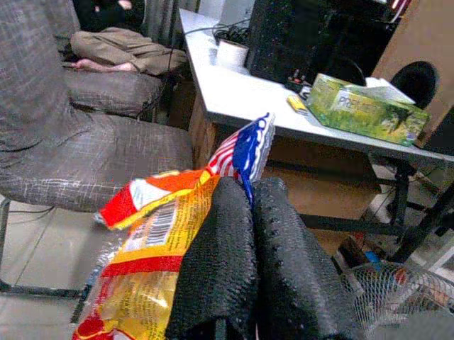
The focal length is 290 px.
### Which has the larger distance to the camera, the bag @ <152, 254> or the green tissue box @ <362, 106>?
The green tissue box, I'd say.

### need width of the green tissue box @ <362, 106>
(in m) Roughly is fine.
0.08 metres or so.

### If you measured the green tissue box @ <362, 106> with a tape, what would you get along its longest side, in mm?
Estimated 213 millimetres.

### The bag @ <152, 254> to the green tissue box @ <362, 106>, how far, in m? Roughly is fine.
roughly 0.48 metres

